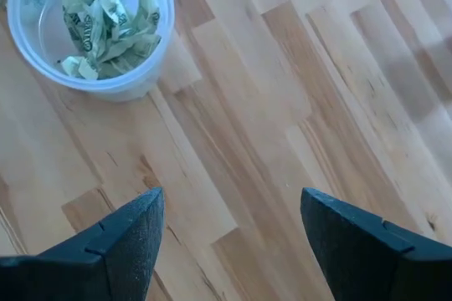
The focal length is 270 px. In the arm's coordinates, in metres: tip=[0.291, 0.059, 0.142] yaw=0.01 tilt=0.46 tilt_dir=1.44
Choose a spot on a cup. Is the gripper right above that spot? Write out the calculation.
Cup: pixel (89, 42)
Spot straight below the gripper: (210, 185)
Offset right in the image ≈ -0.095 m
Offset up in the image ≈ 0.107 m
Image right, in the arm's axes = (cos(yaw), sin(yaw)) = (cos(0.01), sin(0.01)) = (1.000, 0.010)
Image up, in the arm's axes = (-sin(yaw), cos(yaw)) = (-0.010, 1.000)
Move = offset right · image right + offset up · image up = -0.095 · (1.000, 0.010) + 0.107 · (-0.010, 1.000) = (-0.096, 0.106) m
Target = tip + move = (0.291, 0.059) + (-0.096, 0.106) = (0.195, 0.165) m
Length of the move = √((-0.096)² + 0.106²) = 0.143 m
Lined up (within 0.02 m)? 0.143 ≥ 0.02, so no
